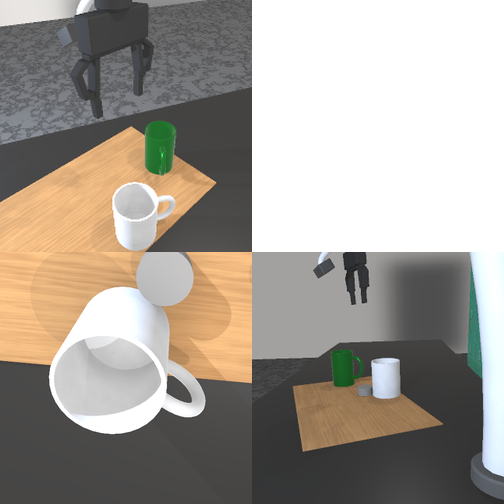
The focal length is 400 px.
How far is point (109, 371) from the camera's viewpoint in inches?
13.29

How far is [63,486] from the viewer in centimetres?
42.6

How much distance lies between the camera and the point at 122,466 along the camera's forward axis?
0.405 metres

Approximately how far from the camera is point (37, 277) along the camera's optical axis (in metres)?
0.319

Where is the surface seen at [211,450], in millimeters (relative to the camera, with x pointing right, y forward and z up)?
(82, 383, -69)

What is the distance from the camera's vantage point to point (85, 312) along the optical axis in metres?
0.287

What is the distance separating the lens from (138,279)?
11.44 inches

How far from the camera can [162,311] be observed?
1.031 ft

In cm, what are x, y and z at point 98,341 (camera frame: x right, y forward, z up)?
(-2.3, 33.5, 3.0)

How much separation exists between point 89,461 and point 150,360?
13.2 cm

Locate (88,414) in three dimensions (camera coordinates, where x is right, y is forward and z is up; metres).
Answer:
(-0.026, 0.278, -0.025)

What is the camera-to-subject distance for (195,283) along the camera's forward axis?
307 millimetres

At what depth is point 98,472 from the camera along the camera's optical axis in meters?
0.412
